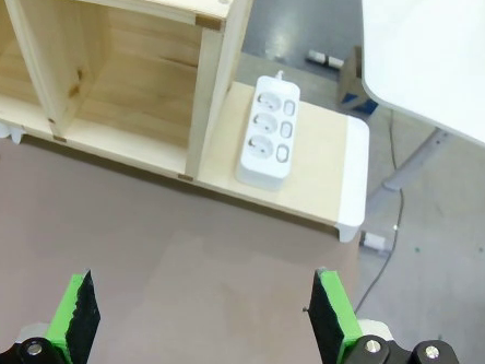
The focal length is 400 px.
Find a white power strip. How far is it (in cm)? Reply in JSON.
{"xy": [264, 165], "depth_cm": 52.0}
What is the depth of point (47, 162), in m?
0.595
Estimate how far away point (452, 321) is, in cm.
136.5
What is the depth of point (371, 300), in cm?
140.6
